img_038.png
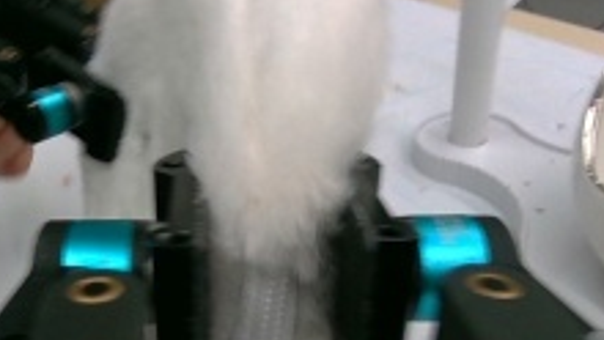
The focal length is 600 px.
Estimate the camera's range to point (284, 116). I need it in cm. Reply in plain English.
The distance from the camera to point (284, 116) comes out to 10.7cm.
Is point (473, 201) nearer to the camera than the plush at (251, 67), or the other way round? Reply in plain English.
When the plush at (251, 67) and point (473, 201) are compared by distance to the camera, the closer is the plush at (251, 67).
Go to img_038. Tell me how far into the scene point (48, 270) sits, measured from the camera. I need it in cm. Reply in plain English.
From the lens, point (48, 270) is about 8.1cm away.
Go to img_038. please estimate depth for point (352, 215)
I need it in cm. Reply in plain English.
The image puts point (352, 215) at a depth of 10.1cm.
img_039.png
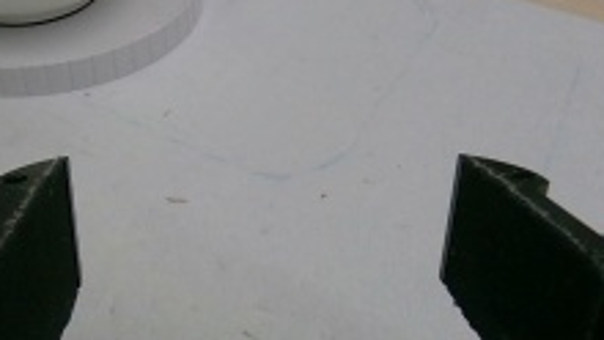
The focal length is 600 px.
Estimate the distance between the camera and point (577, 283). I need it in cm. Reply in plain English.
The distance between the lens and point (577, 283) is 8.4cm.
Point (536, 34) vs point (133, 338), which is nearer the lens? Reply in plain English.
For point (536, 34) versus point (133, 338), closer to the camera is point (133, 338).
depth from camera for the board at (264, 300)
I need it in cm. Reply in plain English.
Measured from the camera, the board at (264, 300) is 19.0cm away.
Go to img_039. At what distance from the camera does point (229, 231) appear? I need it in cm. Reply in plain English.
Looking through the camera, point (229, 231) is about 20.9cm away.
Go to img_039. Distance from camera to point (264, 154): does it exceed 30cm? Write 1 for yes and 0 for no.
0
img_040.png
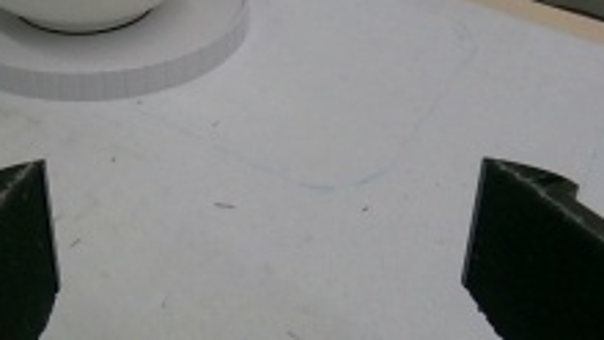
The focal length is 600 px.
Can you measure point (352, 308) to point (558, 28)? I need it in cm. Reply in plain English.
The distance of point (352, 308) from point (558, 28) is about 25.0cm.
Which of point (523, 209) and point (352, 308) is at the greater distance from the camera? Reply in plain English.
Comparing point (352, 308) and point (523, 209), the more distant object is point (352, 308).
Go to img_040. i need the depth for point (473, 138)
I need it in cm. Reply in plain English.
The camera sees point (473, 138) at a depth of 28.4cm.
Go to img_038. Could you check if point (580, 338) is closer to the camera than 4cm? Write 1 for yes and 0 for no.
0
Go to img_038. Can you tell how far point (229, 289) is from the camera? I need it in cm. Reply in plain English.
Point (229, 289) is at a depth of 10.1cm.
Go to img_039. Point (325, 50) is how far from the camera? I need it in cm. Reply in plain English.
Point (325, 50) appears at a camera distance of 30.3cm.
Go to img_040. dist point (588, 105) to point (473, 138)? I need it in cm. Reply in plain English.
Measured point to point, point (588, 105) and point (473, 138) are 7.2cm apart.
